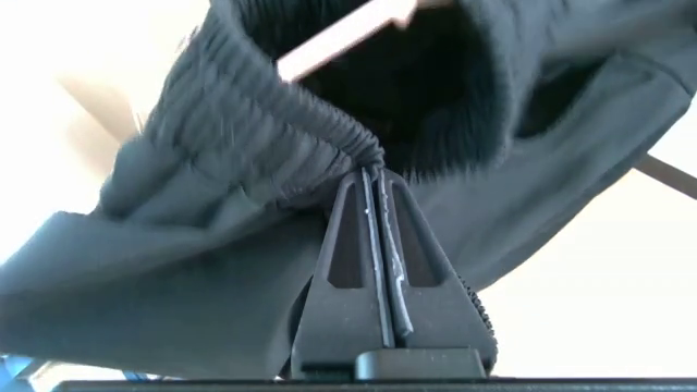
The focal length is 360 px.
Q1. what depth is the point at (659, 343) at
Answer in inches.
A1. 39.7 in

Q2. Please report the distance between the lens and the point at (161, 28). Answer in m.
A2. 0.676 m

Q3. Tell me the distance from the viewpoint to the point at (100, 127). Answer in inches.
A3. 28.0 in

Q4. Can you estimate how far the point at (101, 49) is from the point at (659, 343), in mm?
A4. 1525 mm

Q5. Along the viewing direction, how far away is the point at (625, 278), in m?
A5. 1.104 m

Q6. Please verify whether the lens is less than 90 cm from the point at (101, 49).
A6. yes

